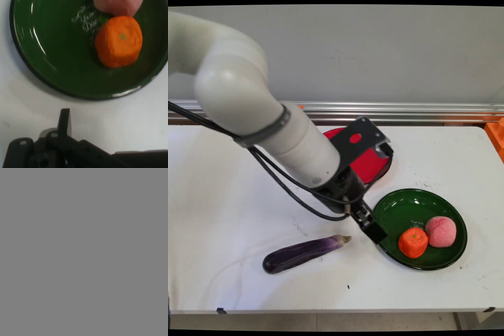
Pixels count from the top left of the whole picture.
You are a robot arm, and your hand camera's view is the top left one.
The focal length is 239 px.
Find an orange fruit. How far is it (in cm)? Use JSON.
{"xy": [119, 41], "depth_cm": 29.8}
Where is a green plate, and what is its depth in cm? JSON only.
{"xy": [55, 25], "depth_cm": 34.3}
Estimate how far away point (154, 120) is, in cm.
32.9
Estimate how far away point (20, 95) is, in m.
0.317
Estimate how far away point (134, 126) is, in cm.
32.4
